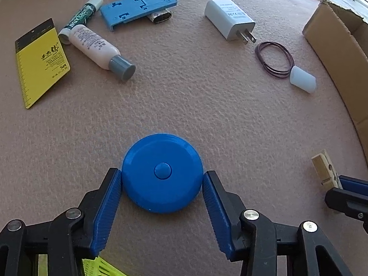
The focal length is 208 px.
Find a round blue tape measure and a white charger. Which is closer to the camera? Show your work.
Round blue tape measure: pixel (161, 156), depth ≈ 12.3 cm
White charger: pixel (229, 19), depth ≈ 18.3 cm
Comparison: 12.3 < 18.3
Closer to the camera: round blue tape measure
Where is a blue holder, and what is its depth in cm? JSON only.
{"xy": [139, 5], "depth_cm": 19.2}
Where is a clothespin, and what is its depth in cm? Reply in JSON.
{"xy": [325, 169], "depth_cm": 12.8}
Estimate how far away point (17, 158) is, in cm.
12.7
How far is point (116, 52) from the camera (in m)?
0.157
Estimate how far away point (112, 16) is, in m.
0.186
